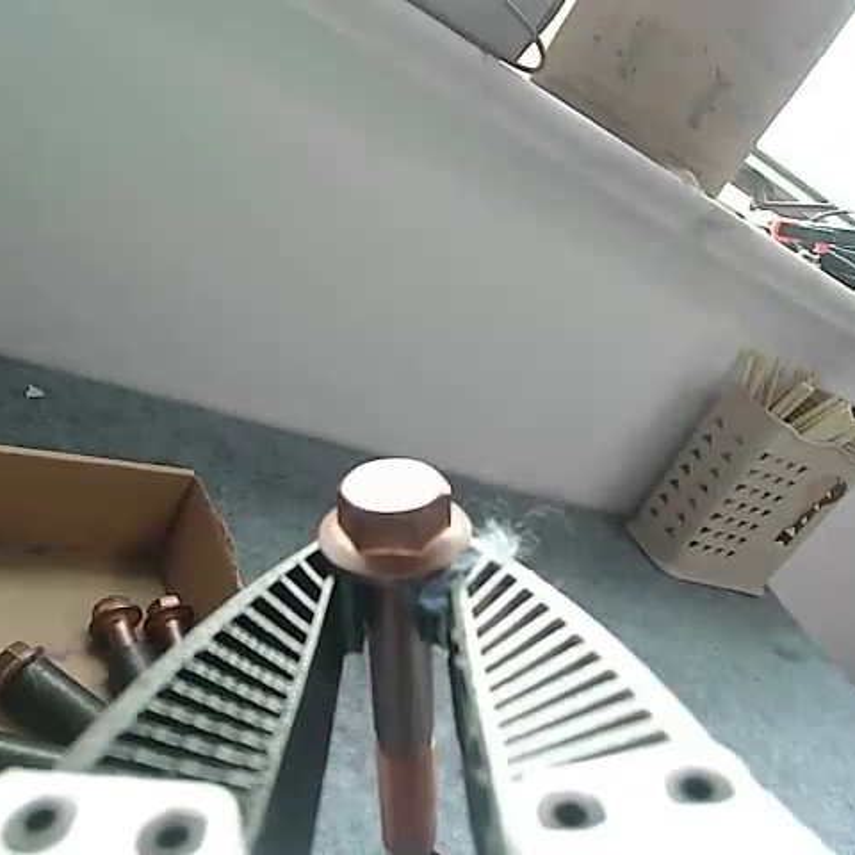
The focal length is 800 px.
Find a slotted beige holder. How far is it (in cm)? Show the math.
Pixel: (752, 483)
Endpoints: (686, 580), (795, 432)
Apparent size = √((795 − 686)² + (580 − 432)²) = 184 px
Physical size ≈ 15.1 cm
Distance = focal length × physical size / apparent size = 800 × 15.1 / 184 = 65.7 cm
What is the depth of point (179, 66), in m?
0.398
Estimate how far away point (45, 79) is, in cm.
38.5
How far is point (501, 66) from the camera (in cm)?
42.5
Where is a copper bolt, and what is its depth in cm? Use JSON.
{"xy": [396, 684], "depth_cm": 12.5}
